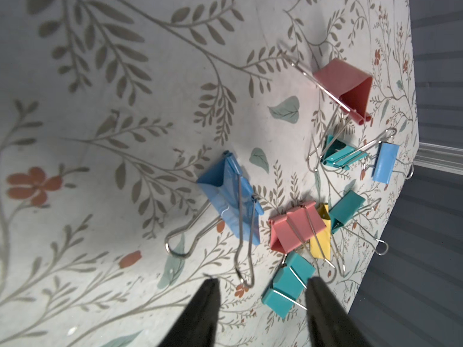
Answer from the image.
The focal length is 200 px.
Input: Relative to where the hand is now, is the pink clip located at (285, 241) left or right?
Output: right
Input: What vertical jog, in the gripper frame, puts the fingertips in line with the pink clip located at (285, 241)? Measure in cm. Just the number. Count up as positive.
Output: -2.7
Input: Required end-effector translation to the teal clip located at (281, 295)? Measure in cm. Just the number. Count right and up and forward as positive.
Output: [1.9, -8.4, 5.2]
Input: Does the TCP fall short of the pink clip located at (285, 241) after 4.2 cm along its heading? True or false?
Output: True
